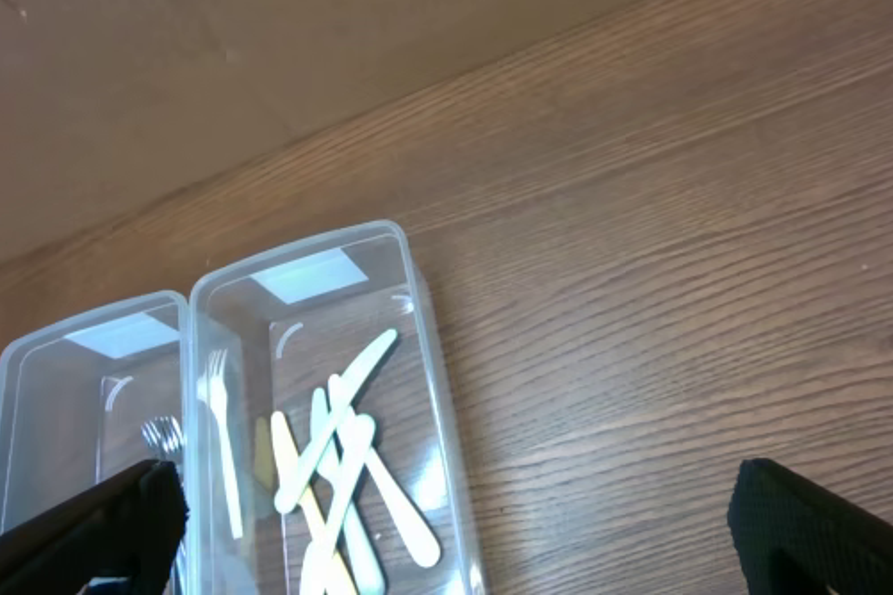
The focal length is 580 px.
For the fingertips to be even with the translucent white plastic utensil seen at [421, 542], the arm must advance 0.239 m.
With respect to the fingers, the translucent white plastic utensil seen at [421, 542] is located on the left.
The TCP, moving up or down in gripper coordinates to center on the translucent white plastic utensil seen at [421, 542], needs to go 0.295 m down.
